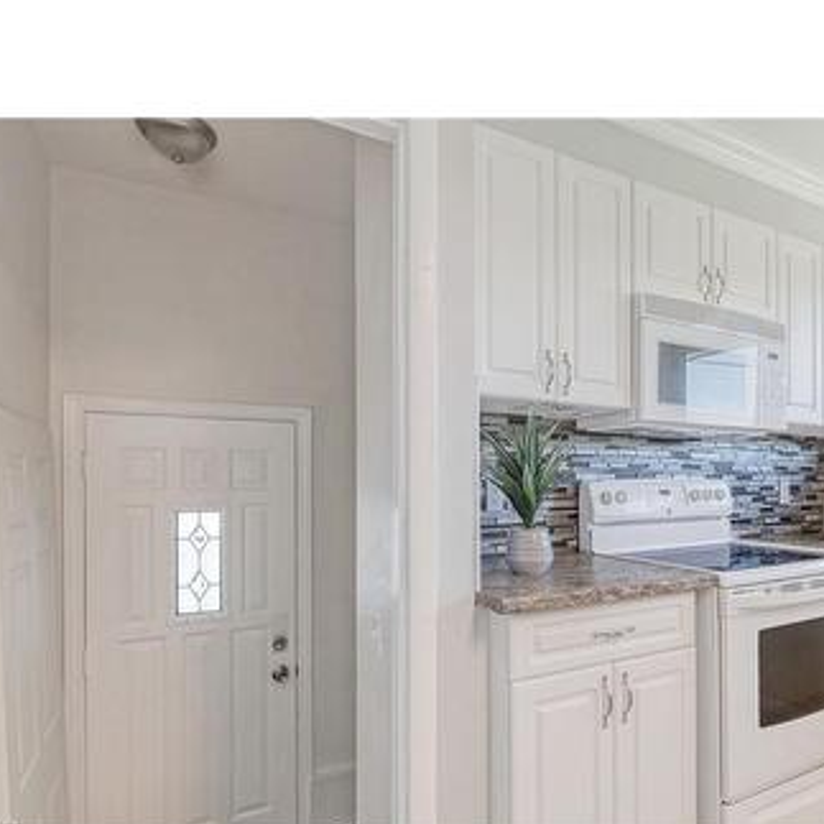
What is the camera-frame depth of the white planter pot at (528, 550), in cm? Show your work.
Opposite edges: (534, 525), (534, 576)
True size across the line of sight: about 15.2 cm
Apparent size = 576 - 525 = 51 px
Focal length: about 570 px
Distance = focal length * true size / apparent size = 570 * 15.2 / 51 = 169.9 cm
